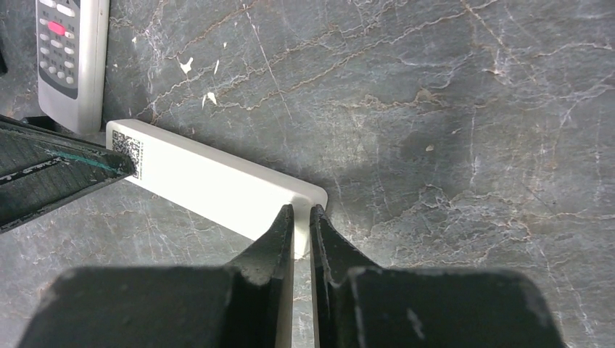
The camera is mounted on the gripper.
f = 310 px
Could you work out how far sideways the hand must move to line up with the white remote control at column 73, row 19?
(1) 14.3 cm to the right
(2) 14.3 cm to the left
2
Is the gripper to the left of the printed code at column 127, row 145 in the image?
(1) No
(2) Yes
1
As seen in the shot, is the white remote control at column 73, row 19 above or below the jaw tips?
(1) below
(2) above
2
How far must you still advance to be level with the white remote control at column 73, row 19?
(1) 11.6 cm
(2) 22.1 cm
1
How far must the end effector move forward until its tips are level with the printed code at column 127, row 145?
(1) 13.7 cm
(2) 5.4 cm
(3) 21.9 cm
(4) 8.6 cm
2
